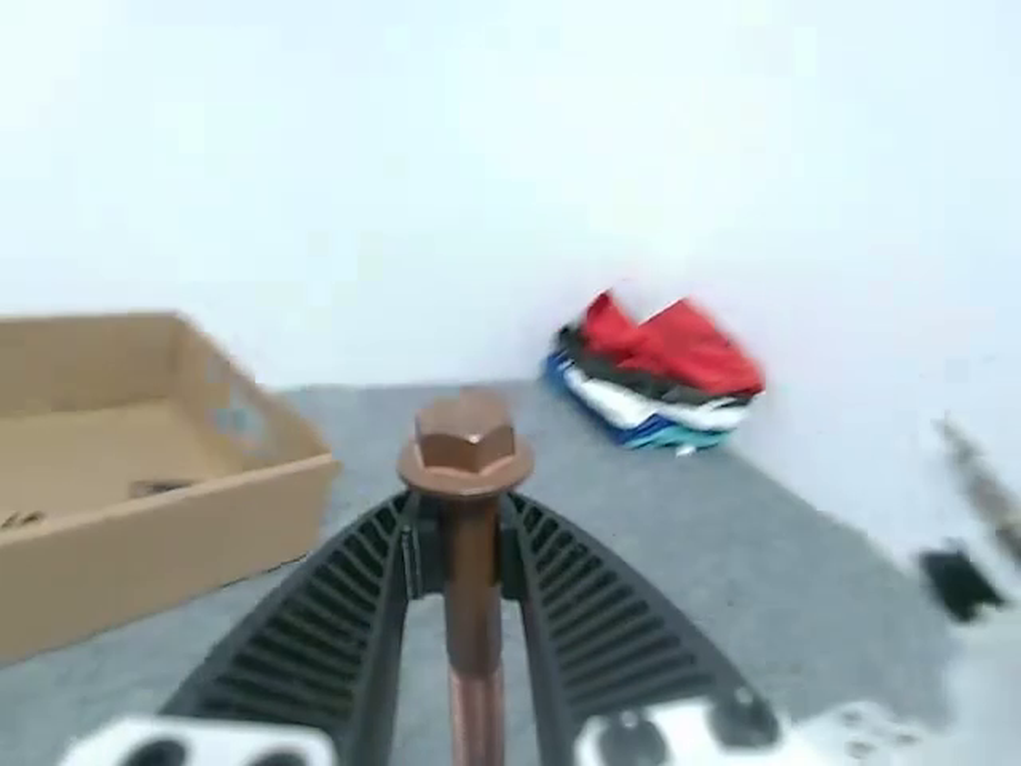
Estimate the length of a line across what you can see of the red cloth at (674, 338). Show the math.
Real size ≈ 17.8 cm
Edge pixels: (588, 312), (753, 362)
Size in the image = √((753 − 588)² + (362 − 312)²) = 172 px
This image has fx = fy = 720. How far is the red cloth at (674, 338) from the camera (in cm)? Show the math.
Depth = focal length × real size / size in the image = 720 × 17.8 / 172 = 74.5 cm
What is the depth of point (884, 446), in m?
0.67
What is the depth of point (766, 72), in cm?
72.2
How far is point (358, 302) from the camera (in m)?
0.59
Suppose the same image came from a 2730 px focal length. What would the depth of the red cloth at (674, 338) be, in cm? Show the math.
Depth = focal length × real size / size in the image = 2730 × 17.8 / 172 = 282.5 cm
